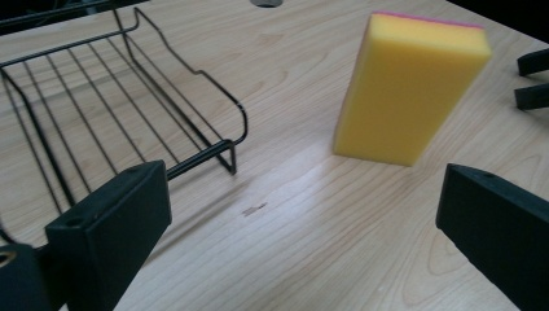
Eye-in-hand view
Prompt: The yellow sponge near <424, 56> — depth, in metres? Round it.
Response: 0.16

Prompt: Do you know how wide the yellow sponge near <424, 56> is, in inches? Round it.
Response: 3

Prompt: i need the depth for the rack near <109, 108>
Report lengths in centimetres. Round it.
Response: 26

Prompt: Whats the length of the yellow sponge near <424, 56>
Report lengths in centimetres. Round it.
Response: 11

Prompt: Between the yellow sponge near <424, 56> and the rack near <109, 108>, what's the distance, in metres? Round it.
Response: 0.26

